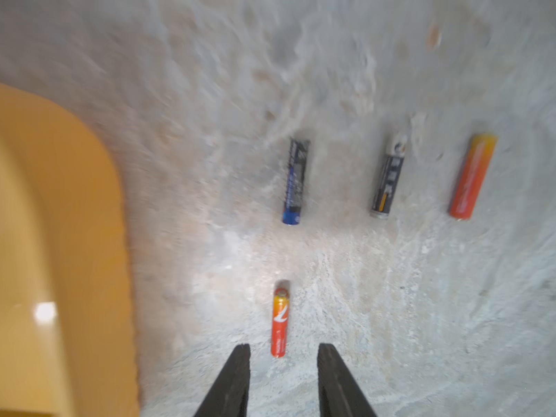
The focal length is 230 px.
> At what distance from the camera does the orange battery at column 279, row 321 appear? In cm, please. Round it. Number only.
15
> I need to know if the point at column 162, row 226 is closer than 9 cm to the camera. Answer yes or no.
no
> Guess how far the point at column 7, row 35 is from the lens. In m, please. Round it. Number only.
0.12
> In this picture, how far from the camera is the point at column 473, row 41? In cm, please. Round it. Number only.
12
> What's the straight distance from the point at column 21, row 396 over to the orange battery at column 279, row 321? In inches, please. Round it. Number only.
8
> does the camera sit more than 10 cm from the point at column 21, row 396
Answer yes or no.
yes
